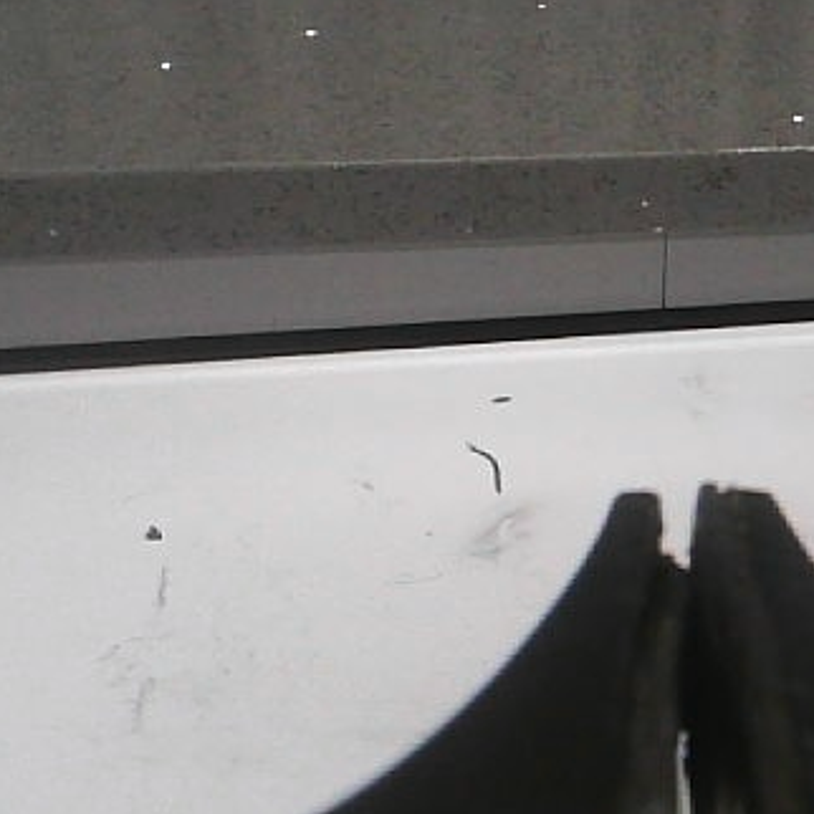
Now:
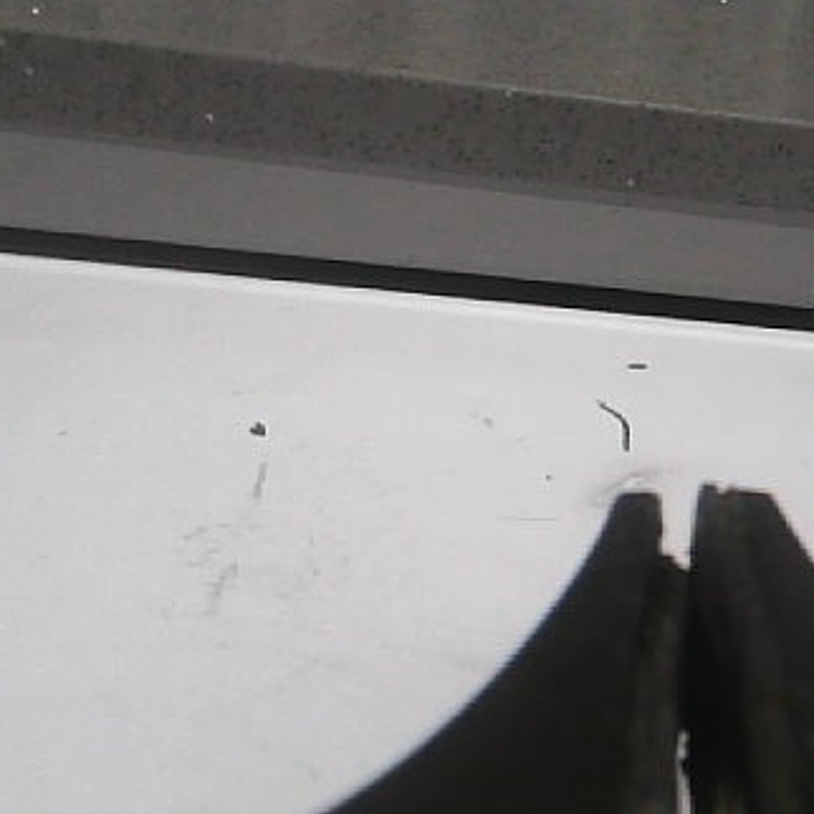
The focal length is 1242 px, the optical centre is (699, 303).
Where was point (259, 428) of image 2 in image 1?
[153, 532]
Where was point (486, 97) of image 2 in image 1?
[316, 175]
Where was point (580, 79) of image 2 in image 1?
[405, 139]
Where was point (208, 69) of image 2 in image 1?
[41, 191]
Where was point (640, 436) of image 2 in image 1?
[511, 474]
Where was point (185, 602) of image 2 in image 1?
[111, 724]
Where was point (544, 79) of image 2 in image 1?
[370, 145]
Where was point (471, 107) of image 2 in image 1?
[304, 186]
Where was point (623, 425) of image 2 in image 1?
[493, 466]
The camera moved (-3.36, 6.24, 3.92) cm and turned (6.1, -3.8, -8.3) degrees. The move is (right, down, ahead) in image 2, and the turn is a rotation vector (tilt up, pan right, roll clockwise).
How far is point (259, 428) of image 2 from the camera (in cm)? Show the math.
Same point in image 1: (153, 532)
Lens distortion: small
With the camera's turn undone = (153, 532) rotated by (-6.1, 3.8, 8.3) degrees = (201, 587)
Disparity in y = 587 − 428 = 159 px
Pixels from centre = 587 − 303 = 284 px
Depth = (focal length × move down − pixels from centre × move ahead) / disparity = (1242 × 6.24 − 284 × 3.92) / 159 = (7750.08 − 1113.28) / 159 = 6636.8 / 159 = 41.7 cm
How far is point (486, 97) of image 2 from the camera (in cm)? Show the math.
Same point in image 1: (316, 175)
Lens distortion: small
With the camera's turn undone = (316, 175) rotated by (-6.1, 3.8, 8.3) degrees = (419, 262)
Disparity in y = 262 − 97 = 165 px
Pixels from centre = 262 − 303 = -41 px
Depth = (focal length × move down − pixels from centre × move ahead) / disparity = (1242 × 6.24 − (-41) × 3.92) / 165 = (7750.08 − (-160.72)) / 165 = 7910.8 / 165 = 47.9 cm
